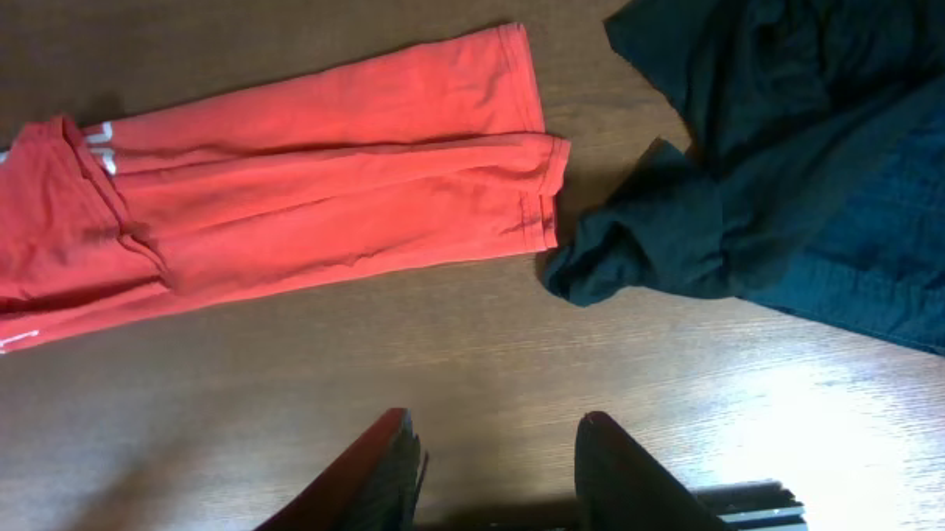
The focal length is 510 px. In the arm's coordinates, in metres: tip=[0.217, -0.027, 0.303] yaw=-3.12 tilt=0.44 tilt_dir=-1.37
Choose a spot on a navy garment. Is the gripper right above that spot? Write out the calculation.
Navy garment: pixel (818, 215)
Spot straight below the gripper: (527, 298)
Offset right in the image ≈ 0.193 m
Offset up in the image ≈ 0.062 m
Image right, in the arm's axes = (cos(yaw), sin(yaw)) = (cos(-3.12), sin(-3.12)) = (-1.000, -0.022)
Image up, in the arm's axes = (-sin(yaw), cos(yaw)) = (0.022, -1.000)
Move = offset right × image right + offset up × image up = 0.193 × (-1.000, -0.022) + 0.062 × (0.022, -1.000) = (-0.192, -0.066) m
Goal = tip + move = (0.217, -0.027) + (-0.192, -0.066) = (0.025, -0.093) m
Distance to move = √((-0.192)² + (-0.066)²) = 0.203 m
Lined up (within 0.02 m)? 0.203 ≥ 0.02, so no
